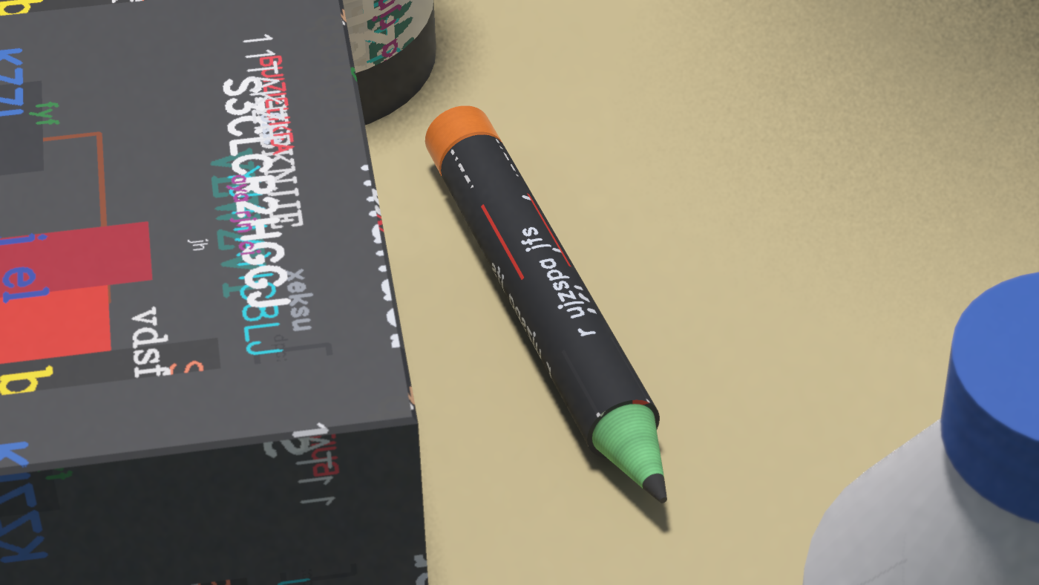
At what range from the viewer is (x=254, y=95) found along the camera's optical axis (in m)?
0.419

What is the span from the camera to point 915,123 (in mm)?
535

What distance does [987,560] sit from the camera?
0.287 m

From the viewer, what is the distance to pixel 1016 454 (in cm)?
27.6

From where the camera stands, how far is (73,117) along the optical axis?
0.415 m

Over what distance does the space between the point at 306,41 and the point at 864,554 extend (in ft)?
0.555

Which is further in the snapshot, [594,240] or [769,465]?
[594,240]

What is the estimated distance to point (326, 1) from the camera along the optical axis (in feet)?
1.438

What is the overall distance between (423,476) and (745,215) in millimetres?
99

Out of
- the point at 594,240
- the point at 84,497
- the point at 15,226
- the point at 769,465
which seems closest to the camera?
the point at 84,497

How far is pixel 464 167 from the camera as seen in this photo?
1.660 feet

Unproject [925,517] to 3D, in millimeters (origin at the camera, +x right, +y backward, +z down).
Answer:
(49, -294, 27)

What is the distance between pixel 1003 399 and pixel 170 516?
14.1 centimetres

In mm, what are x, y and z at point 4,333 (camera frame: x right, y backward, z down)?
(-79, -376, 6)

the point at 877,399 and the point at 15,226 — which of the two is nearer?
the point at 15,226

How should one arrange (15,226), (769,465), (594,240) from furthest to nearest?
(594,240) > (769,465) > (15,226)

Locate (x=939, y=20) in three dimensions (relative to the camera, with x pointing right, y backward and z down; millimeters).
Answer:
(97, -563, -63)

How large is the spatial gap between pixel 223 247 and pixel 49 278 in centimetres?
2.8

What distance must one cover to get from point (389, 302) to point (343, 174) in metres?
0.032

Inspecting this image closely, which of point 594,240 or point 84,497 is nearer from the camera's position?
point 84,497

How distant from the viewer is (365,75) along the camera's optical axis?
0.529 metres

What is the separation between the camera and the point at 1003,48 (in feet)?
1.819

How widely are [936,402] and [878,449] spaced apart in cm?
1.7
